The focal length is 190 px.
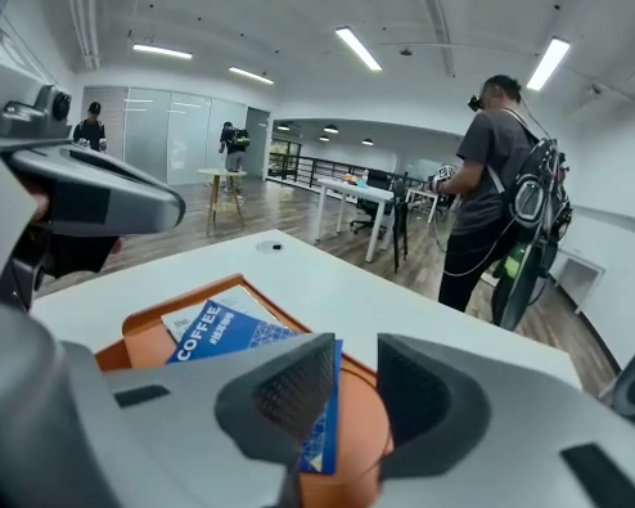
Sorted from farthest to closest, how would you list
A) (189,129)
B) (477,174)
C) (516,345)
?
(189,129)
(477,174)
(516,345)

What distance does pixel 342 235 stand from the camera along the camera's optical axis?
258.6 cm

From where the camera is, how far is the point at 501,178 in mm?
501

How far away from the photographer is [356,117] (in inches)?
153.37

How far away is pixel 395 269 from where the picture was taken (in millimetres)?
1845

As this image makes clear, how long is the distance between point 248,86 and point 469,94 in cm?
557.9

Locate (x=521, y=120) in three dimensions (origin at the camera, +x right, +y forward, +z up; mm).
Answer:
(807, 412, 546)

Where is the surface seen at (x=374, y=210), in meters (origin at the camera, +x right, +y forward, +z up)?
(0.827, 2.699, 0.639)

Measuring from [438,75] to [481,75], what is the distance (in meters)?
0.868

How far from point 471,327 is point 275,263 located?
1.316 ft

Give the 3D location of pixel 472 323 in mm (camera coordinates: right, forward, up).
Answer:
(280, 282, -137)

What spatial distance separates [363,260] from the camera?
2036mm

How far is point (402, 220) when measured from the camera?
188.9 cm

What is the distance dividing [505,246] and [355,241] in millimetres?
1932

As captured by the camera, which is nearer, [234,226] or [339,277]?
[339,277]

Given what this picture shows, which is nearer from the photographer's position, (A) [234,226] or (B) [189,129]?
(A) [234,226]

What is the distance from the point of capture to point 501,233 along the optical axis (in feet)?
1.786

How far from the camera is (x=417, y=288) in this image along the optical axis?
1.649 m

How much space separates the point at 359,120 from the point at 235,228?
12.157ft

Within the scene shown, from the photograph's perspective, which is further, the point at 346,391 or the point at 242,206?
the point at 242,206

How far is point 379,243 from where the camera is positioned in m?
2.506

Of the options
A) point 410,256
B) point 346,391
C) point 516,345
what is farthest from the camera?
point 410,256

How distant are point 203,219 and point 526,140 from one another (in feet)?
10.895
